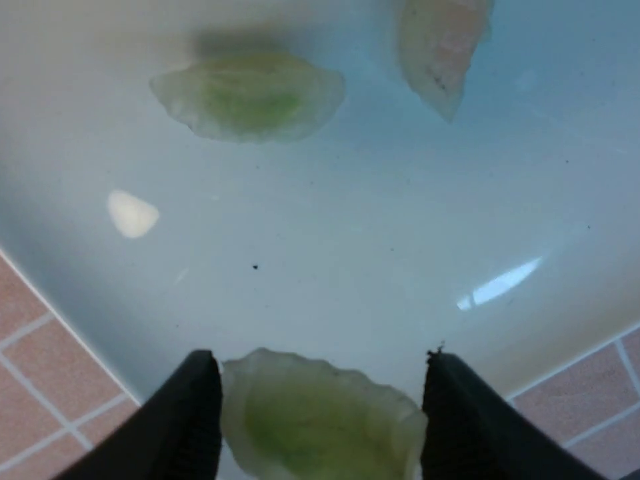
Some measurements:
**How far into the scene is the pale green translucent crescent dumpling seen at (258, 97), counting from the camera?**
Roughly 6.5 in.

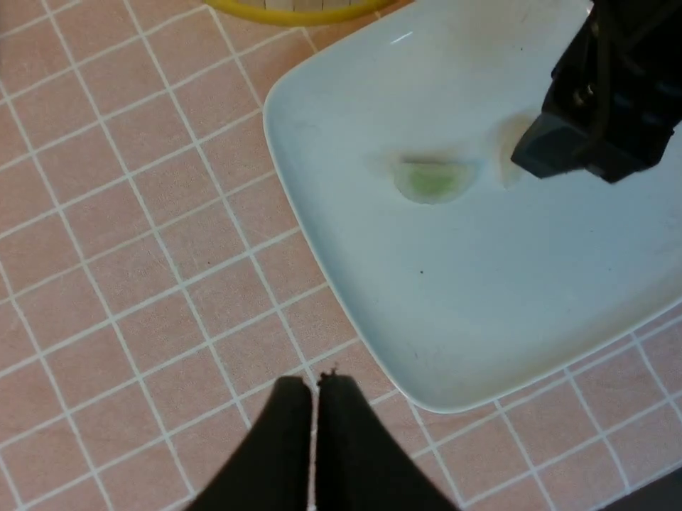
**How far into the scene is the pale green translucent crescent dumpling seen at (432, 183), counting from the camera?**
Roughly 15.4 in.

